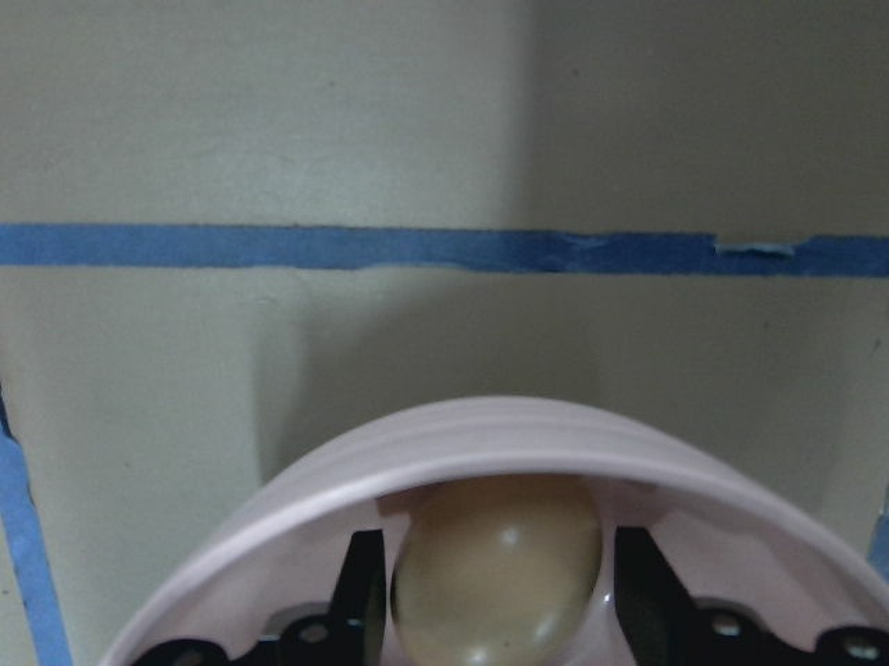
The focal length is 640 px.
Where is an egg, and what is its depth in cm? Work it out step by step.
Location: (502, 551)
Endpoints: (395, 570), (597, 570)
Span in the image = 597 - 395 = 202 px
True span ≈ 4.3 cm
Distance from the camera = focal length · true span / span in the image = 640 · 4.3 / 202 = 13.6 cm
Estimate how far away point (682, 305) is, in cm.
15.5
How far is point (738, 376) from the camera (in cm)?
16.1
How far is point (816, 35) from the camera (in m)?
0.14
